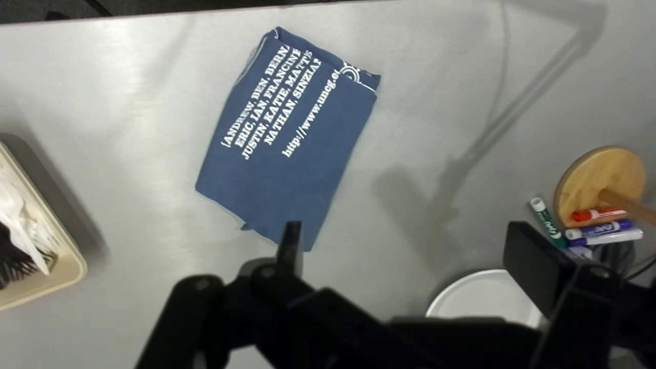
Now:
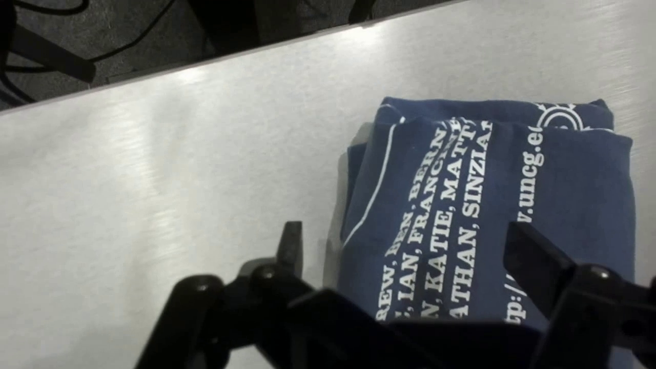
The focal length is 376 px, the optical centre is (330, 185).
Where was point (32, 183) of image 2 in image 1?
[112, 57]
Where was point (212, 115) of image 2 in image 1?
[201, 40]
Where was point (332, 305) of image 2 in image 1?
on the gripper
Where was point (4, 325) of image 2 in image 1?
[96, 121]
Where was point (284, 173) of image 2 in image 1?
[233, 75]
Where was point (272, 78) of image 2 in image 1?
[232, 27]
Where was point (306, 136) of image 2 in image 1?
[246, 59]
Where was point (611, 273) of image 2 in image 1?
on the gripper
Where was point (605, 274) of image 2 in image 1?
on the gripper
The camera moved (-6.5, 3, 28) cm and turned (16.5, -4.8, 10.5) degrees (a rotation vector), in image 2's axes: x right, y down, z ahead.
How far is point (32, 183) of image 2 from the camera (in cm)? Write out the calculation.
Match in image 1: (112, 57)
Lens distortion: small
Without the rotation = (112, 57) rotated by (-16.5, 4.8, -10.5) degrees = (151, 207)
Parallax in x = 151 − 32 = 119 px
Pixels from centre = 151 − 330 = -179 px
Depth = (focal length × move right − pixels from centre × move ahead) ÷ parallax = (376 × (-6.5) − (-179) × 28) ÷ 119 = (-2444 − (-5012)) ÷ 119 = 2568 ÷ 119 = 21.6 cm
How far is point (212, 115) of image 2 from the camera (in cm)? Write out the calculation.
Match in image 1: (201, 40)
Lens distortion: small
Without the rotation = (201, 40) rotated by (-16.5, 4.8, -10.5) degrees = (229, 177)
Parallax in y = 177 − 115 = 62 px
Pixels from centre = 177 − 185 = -8 px
Depth = (focal length × move down − pixels from centre × move ahead) ÷ parallax = (376 × 3 − (-8) × 28) ÷ 62 = (1128 − (-224)) ÷ 62 = 1352 ÷ 62 = 21.8 cm
